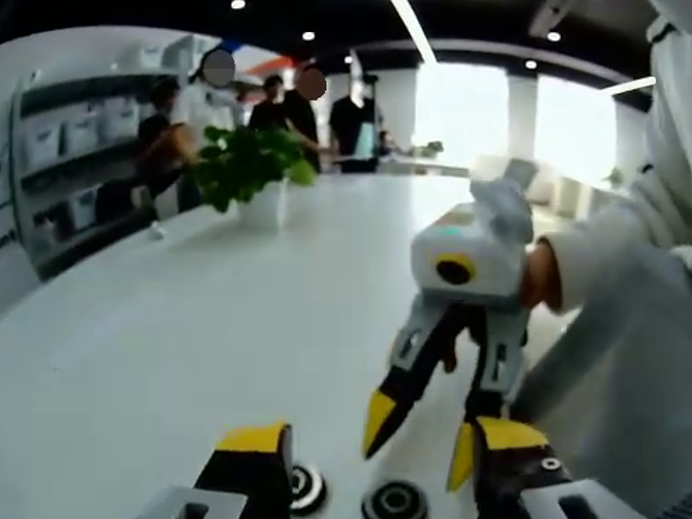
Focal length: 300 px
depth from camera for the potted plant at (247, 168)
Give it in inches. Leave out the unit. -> 27.4
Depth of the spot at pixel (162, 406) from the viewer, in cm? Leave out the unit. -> 23.7
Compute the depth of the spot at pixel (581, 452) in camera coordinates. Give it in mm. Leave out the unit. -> 130
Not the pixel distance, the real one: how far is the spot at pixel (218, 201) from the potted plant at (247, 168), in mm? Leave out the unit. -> 124
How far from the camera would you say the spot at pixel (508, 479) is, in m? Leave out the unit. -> 0.053
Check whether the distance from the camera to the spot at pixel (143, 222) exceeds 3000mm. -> No.
